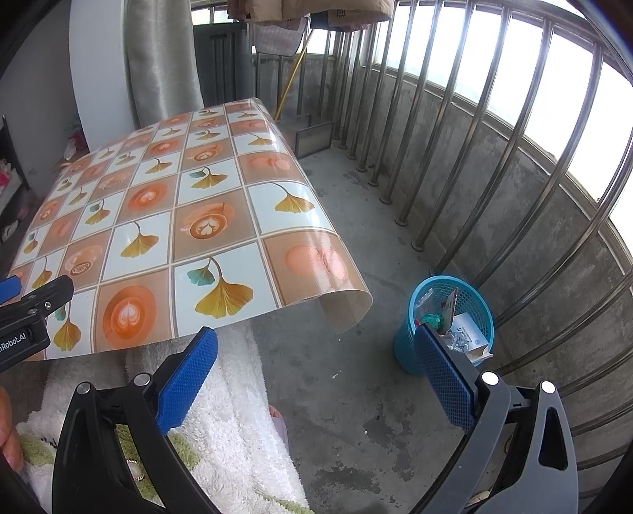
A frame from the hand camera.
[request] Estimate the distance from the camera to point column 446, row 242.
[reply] 33.9 inches
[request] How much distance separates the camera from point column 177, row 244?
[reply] 9.5 inches
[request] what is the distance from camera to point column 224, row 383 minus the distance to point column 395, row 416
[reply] -12.4 inches
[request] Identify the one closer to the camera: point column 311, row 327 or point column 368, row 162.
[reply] point column 311, row 327
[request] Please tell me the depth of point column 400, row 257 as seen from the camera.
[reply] 35.6 inches
